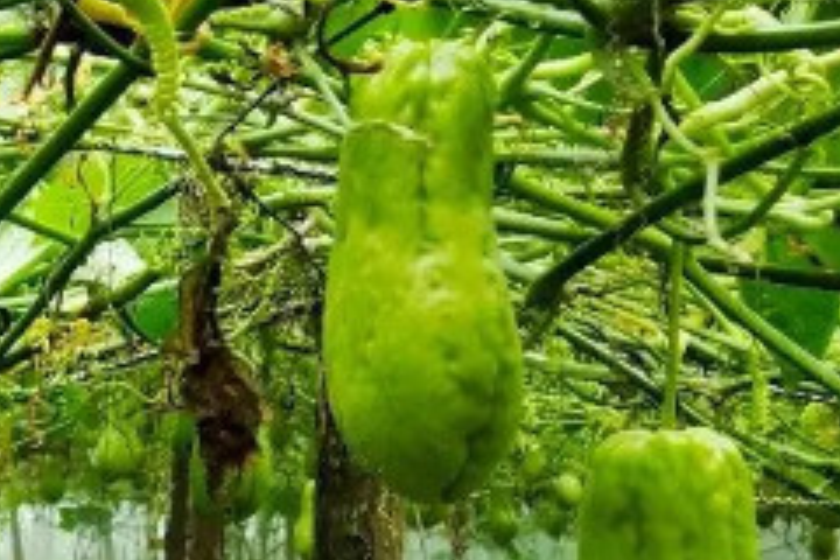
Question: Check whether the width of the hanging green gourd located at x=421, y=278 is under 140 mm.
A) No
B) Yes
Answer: B)

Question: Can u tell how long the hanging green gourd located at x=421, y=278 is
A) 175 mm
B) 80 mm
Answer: A)

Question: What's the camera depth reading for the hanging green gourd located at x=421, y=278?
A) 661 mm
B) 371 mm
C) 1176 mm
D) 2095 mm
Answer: C)

